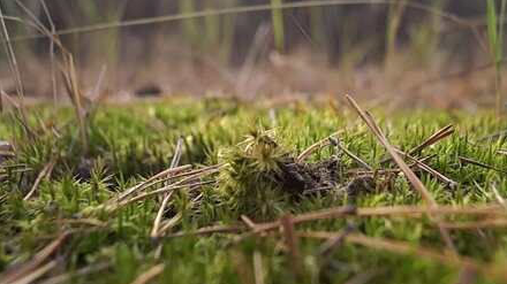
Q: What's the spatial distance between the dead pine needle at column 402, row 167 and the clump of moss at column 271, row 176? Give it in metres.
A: Around 0.039 metres, point to point.
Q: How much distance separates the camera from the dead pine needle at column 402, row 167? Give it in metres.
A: The dead pine needle at column 402, row 167 sits about 0.199 metres away.
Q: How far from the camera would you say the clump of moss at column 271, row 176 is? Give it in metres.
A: Close to 0.203 metres.
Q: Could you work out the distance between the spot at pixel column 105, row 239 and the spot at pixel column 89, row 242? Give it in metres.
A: Around 0.005 metres, point to point.
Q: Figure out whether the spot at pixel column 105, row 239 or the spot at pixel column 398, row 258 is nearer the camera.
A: The spot at pixel column 398, row 258 is closest.
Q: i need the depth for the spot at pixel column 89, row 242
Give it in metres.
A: It's roughly 0.187 metres from the lens.
